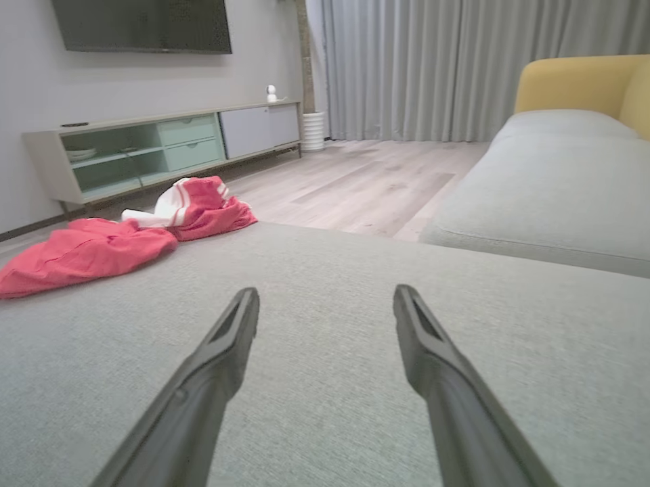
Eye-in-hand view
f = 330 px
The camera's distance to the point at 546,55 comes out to 2.91 m.
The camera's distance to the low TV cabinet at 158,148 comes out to 2.05 m.
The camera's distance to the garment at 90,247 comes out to 0.40 m.
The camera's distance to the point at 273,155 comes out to 3.43 m.
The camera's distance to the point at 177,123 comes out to 2.10 m.
